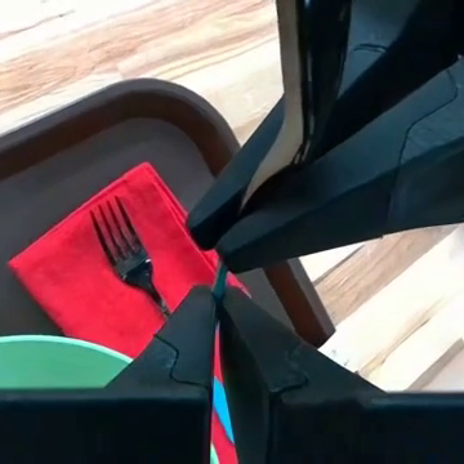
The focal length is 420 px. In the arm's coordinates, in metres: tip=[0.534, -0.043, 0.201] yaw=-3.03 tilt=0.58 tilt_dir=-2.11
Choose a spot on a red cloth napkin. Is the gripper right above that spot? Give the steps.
Red cloth napkin: pixel (103, 311)
Where the gripper would land: (97, 291)
Offset right in the image: about 0.005 m
Offset up in the image: about -0.014 m
Image right, in the arm's axes = (cos(yaw), sin(yaw)) = (cos(-3.03), sin(-3.03)) = (-0.994, -0.111)
Image up, in the arm's axes = (-sin(yaw), cos(yaw)) = (0.111, -0.994)
Move = offset right * image right + offset up * image up = 0.005 * (-0.994, -0.111) + (-0.014) * (0.111, -0.994) = (-0.007, 0.013) m
Target = tip + move = (0.534, -0.043) + (-0.007, 0.013) = (0.527, -0.030) m
Length of the move = sqrt((-0.007)^2 + 0.013^2) = 0.015 m
Lined up (within 0.02 m)? 0.015 < 0.02, so yes
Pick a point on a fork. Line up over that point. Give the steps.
Fork: pixel (125, 253)
Where the gripper would land: (97, 291)
Offset right in the image: about 0.018 m
Offset up in the image: about 0.025 m
Image right, in the arm's axes = (cos(yaw), sin(yaw)) = (cos(-3.03), sin(-3.03)) = (-0.994, -0.111)
Image up, in the arm's axes = (-sin(yaw), cos(yaw)) = (0.111, -0.994)
Move = offset right * image right + offset up * image up = 0.018 * (-0.994, -0.111) + 0.025 * (0.111, -0.994) = (-0.015, -0.027) m
Target = tip + move = (0.534, -0.043) + (-0.015, -0.027) = (0.519, -0.070) m
Length of the move = sqrt((-0.015)^2 + (-0.027)^2) = 0.031 m
Lined up before the move (within 0.02 m)? 0.031 >= 0.02, so no
